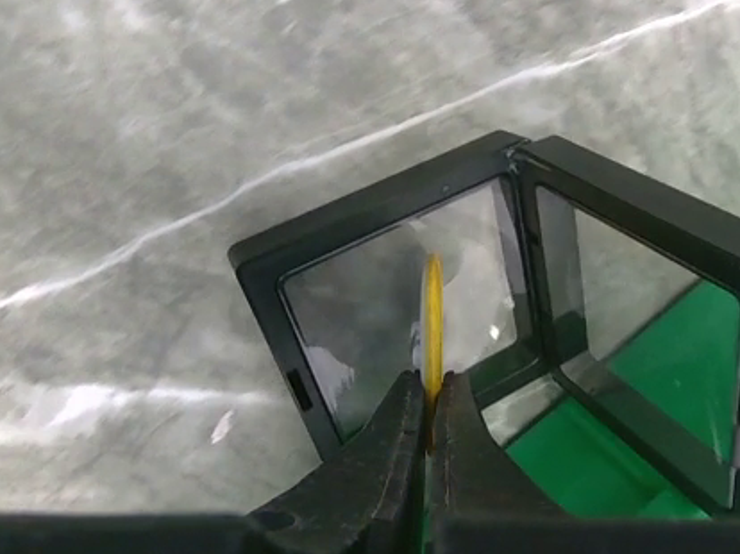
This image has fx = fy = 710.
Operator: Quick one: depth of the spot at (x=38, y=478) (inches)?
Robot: 6.0 in
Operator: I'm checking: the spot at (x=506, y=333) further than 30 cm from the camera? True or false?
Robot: false
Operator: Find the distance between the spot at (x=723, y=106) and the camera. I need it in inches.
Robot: 7.3 in
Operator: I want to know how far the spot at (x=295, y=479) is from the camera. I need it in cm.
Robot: 18.1 cm
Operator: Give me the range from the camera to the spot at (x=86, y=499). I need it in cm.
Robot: 15.9 cm
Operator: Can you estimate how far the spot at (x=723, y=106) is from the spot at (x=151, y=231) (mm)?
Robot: 151 mm
